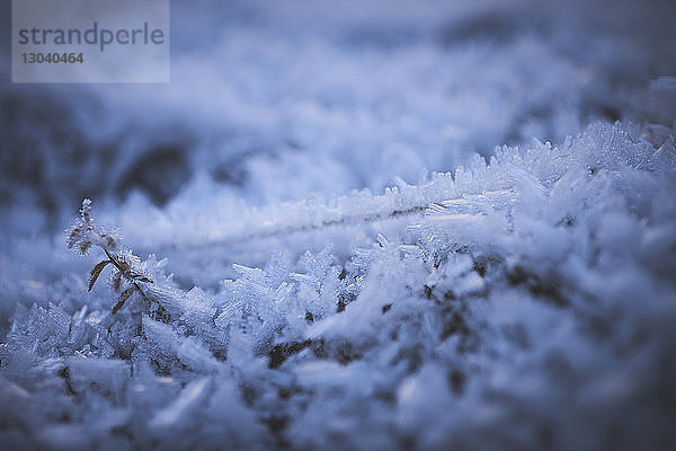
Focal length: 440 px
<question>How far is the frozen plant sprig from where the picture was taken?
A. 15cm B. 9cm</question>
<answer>A.</answer>
